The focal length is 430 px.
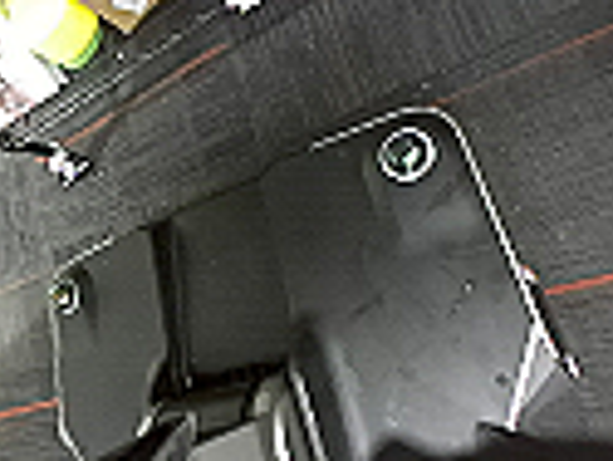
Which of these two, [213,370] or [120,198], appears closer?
[213,370]

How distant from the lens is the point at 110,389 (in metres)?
0.584

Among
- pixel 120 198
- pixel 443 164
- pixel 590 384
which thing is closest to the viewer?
pixel 443 164

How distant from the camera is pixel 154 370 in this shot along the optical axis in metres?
0.557

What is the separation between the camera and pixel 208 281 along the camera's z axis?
0.590 m

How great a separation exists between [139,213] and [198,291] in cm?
43.5

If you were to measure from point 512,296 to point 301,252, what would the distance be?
0.216 meters

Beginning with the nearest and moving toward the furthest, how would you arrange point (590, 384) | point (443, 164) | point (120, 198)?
1. point (443, 164)
2. point (590, 384)
3. point (120, 198)

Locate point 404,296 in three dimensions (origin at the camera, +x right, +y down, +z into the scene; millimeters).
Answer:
(99, 68, 452)

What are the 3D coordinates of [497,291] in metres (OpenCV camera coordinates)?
(0.177, 0.057, 0.421)

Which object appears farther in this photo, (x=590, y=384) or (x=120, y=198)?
(x=120, y=198)

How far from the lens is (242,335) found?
0.547 m

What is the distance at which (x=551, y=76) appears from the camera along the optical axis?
0.680 metres

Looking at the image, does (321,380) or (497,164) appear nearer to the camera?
(321,380)

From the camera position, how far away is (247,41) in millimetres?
861

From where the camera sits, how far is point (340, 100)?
31.27 inches

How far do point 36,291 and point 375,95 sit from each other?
966mm

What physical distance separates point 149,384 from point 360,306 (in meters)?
0.305

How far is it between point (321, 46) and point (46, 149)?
0.625 meters

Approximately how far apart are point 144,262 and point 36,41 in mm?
383

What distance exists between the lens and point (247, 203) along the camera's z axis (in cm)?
59.3

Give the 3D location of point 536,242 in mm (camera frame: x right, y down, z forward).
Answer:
(342, 19, 683)

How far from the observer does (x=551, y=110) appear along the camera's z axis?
0.678 meters
